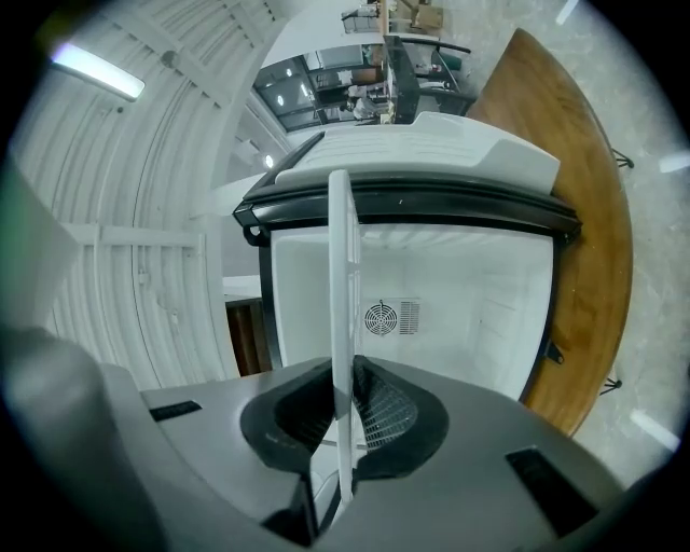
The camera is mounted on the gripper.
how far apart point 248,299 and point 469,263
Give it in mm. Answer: 2324 mm
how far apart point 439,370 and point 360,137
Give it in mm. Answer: 614 mm
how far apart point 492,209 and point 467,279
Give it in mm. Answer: 288 mm
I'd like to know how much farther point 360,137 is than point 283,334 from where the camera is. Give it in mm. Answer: 80 mm
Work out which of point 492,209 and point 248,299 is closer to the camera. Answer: point 492,209
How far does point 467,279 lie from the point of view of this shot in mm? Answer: 350 mm
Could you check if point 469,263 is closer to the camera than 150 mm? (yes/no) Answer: no
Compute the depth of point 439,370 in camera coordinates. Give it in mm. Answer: 379 mm
